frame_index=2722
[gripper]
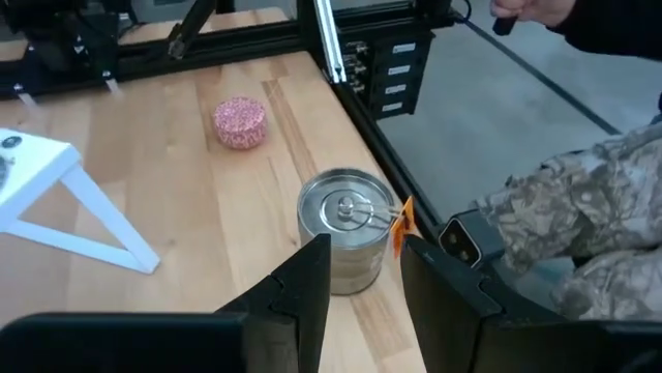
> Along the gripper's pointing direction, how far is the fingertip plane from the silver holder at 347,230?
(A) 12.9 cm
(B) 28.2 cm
(A) 12.9 cm
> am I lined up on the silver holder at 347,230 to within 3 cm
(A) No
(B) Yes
(A) No
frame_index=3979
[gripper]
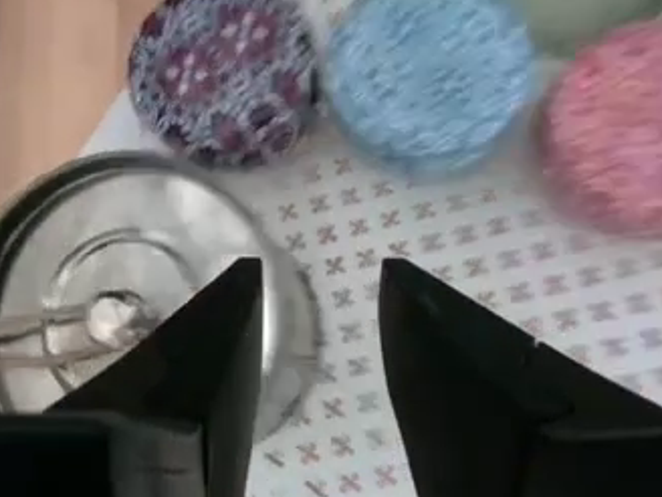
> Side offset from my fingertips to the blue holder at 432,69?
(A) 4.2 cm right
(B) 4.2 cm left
(A) 4.2 cm right
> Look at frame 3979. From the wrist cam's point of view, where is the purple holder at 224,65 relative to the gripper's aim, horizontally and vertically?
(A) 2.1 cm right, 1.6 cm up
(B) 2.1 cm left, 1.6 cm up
(B) 2.1 cm left, 1.6 cm up
